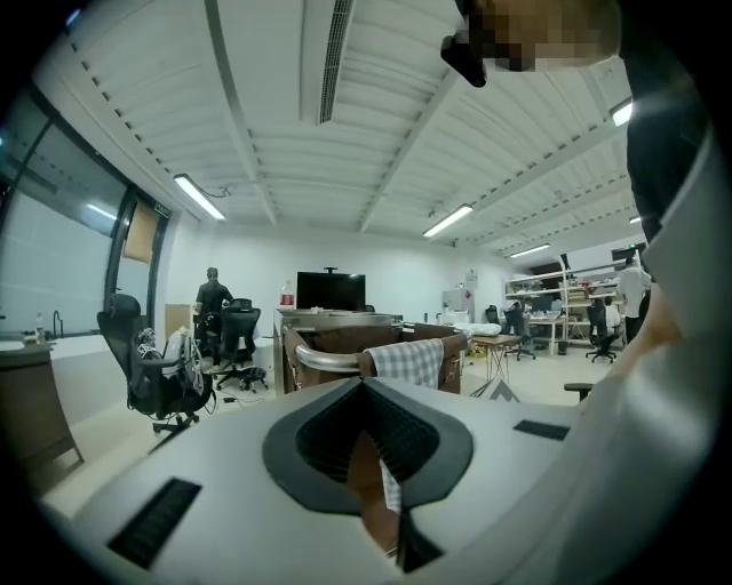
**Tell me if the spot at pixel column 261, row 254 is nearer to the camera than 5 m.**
yep

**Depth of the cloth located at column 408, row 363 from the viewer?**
I'd estimate 0.23 m.

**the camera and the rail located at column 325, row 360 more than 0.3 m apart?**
nope

